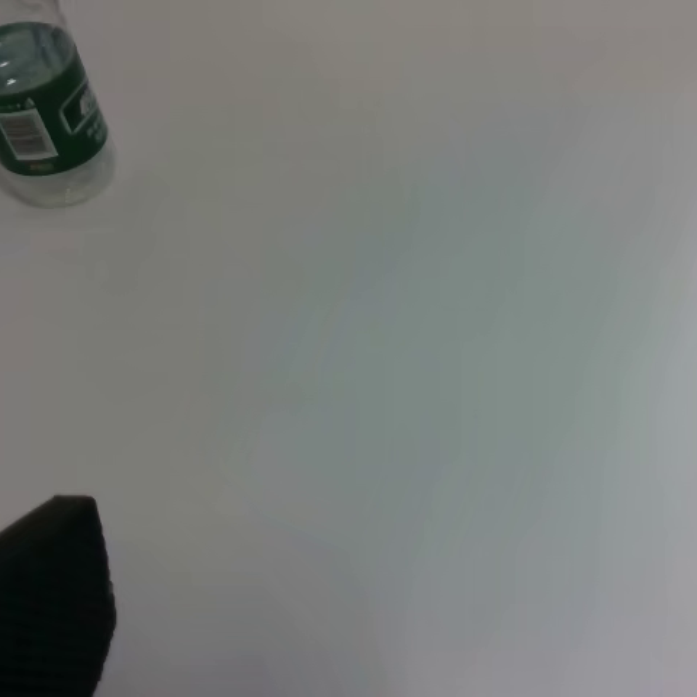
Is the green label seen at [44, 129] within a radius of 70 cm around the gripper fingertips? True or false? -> true
